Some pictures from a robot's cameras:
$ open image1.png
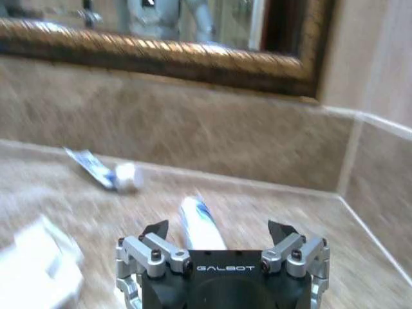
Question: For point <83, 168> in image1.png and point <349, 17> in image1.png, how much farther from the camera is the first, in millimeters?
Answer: 53 mm.

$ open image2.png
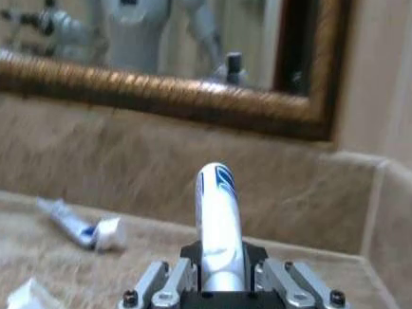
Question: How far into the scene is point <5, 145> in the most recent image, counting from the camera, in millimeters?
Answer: 507 mm.

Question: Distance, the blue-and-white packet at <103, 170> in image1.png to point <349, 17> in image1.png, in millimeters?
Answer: 454 mm.

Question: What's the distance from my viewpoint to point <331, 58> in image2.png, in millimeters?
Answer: 468 mm.

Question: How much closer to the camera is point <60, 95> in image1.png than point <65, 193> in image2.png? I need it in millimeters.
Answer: 118 mm.

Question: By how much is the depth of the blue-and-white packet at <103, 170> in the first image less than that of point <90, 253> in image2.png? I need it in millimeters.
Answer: 77 mm.

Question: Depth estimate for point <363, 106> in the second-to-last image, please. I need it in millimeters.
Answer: 368 mm.

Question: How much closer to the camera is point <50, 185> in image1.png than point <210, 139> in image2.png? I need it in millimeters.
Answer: 150 mm.

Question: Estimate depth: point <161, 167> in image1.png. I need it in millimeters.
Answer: 412 mm.

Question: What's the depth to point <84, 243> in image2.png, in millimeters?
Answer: 451 mm.

